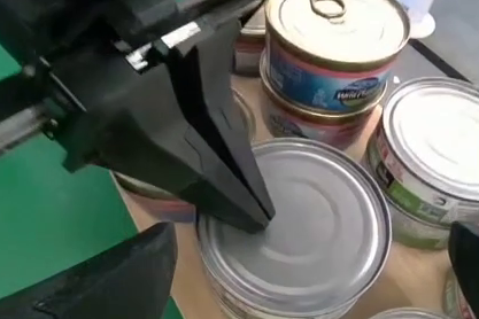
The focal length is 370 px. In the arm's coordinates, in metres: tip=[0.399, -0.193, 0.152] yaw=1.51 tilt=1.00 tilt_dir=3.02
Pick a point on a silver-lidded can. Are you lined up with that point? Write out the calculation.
Silver-lidded can: at (298, 235)
Going straight down, the gripper lands at: (296, 288)
Gap right in the picture ≈ 0.001 m
Gap up in the picture ≈ 0.023 m
Picture right, in the arm's axes = (cos(yaw), sin(yaw)) = (cos(1.51), sin(1.51)) = (0.061, 0.998)
Picture up, in the arm's axes = (-sin(yaw), cos(yaw)) = (-0.998, 0.061)
Move = gap right × picture right + gap up × picture up = 0.001 × (0.061, 0.998) + 0.023 × (-0.998, 0.061) = (-0.023, 0.002) m
Target = tip + move = (0.399, -0.193) + (-0.023, 0.002) = (0.376, -0.191) m
Distance to move = √((-0.023)² + 0.002²) = 0.023 m
Lined up (within 0.02 m)? 0.023 ≥ 0.02, so no
